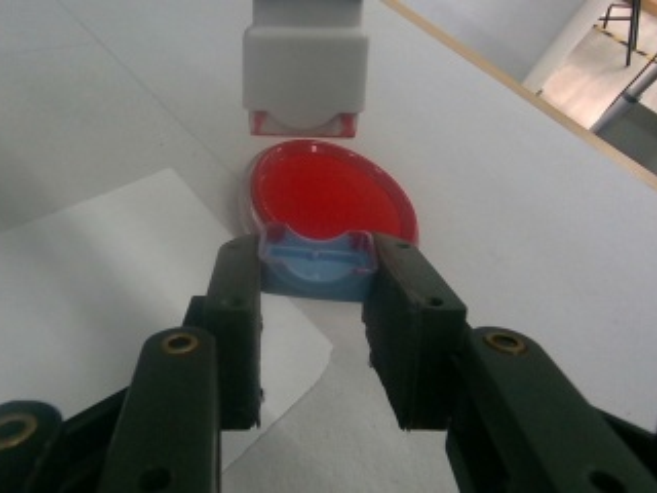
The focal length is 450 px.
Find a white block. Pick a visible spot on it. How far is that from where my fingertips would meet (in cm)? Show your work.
Where the fingertips would meet: at (309, 280), depth ≈ 11.2 cm
White block: at (306, 70), depth ≈ 8.4 cm
Forward = object depth - fingertip depth = 8.4 - 11.2 = -2.8 cm
Right of the fingertips ≈ -0.3 cm
Down from the fingertips ≈ -4.1 cm
Straight-line distance = sqrt(forward^2 + right^2 + down^2) = sqrt((-2.8)^2 + (-0.3)^2 + (-4.1)^2) = 5.0 cm
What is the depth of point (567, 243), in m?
0.256
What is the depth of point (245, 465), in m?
0.126
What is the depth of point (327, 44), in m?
0.082
